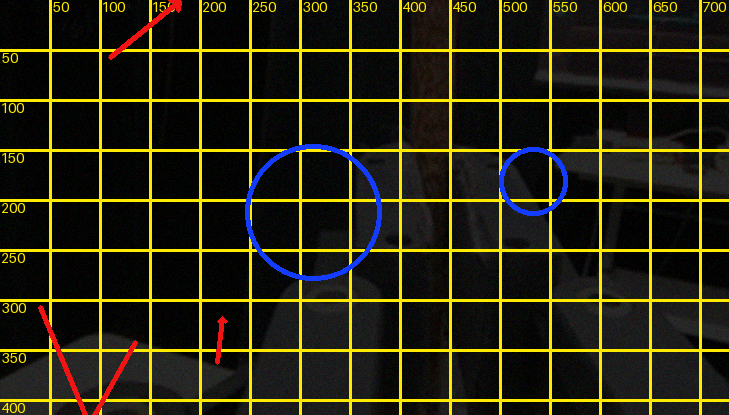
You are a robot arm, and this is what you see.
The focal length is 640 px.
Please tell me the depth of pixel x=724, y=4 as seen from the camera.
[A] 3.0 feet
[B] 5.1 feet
B

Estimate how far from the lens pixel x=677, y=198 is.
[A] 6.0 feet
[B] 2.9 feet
A

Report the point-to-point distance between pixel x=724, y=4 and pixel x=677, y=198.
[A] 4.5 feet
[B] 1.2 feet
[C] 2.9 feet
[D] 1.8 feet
D

